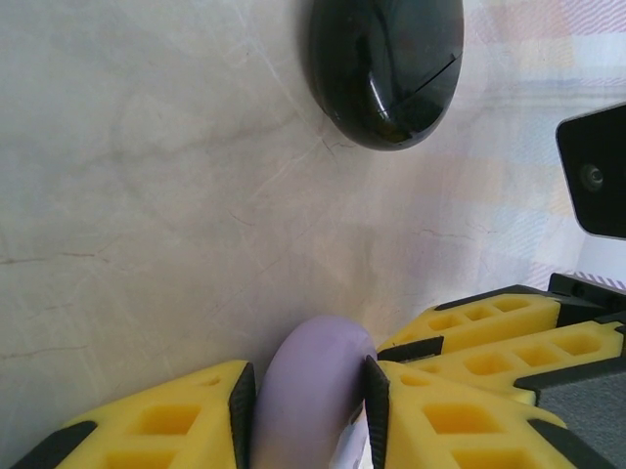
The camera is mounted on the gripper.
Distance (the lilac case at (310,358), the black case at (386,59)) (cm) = 6.5
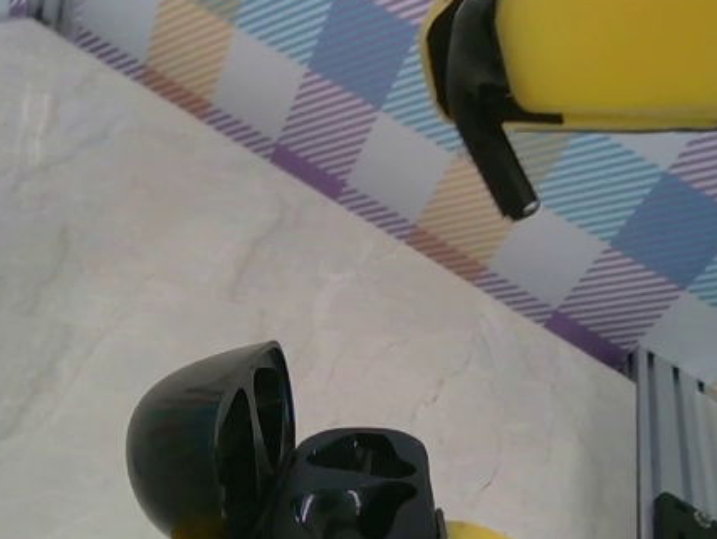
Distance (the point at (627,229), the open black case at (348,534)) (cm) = 63.0
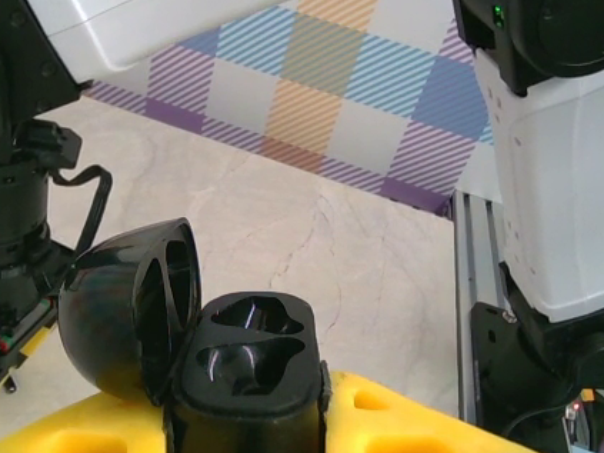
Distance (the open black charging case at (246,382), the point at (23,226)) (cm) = 23.9
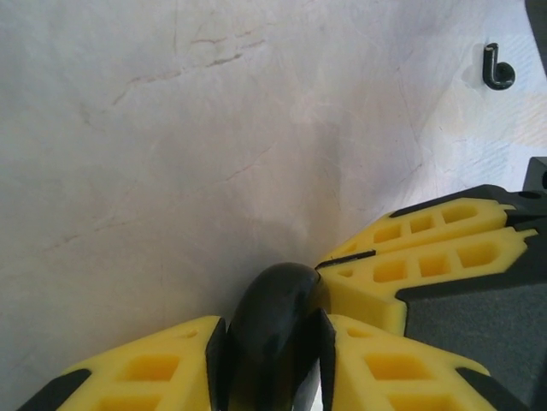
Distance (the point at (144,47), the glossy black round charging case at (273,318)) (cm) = 6.4
